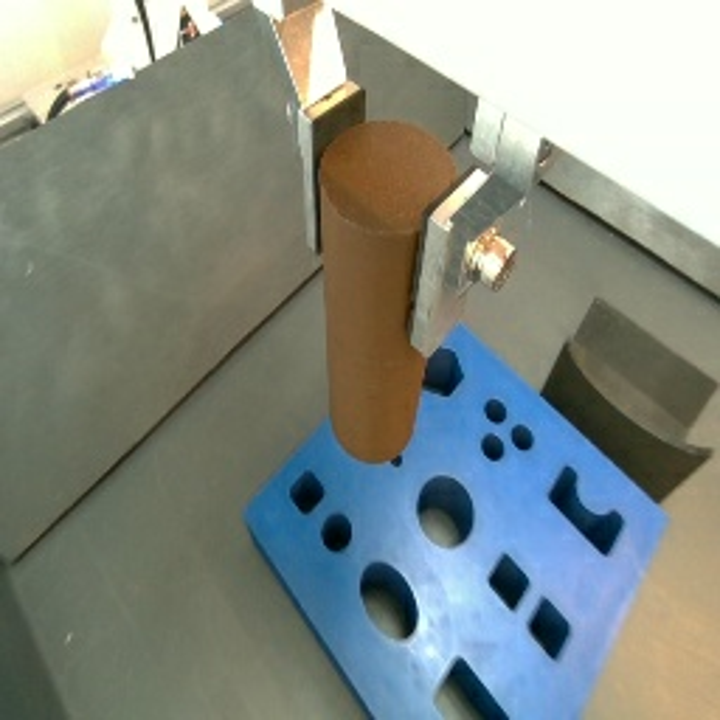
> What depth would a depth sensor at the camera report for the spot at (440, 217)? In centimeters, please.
11.1
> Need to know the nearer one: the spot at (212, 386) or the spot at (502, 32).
spot at (502, 32)
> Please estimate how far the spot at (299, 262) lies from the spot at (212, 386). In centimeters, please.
13.9
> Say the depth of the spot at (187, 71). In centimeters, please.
38.5
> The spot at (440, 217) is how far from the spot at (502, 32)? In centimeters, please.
4.0
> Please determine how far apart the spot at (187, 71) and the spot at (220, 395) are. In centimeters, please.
22.2
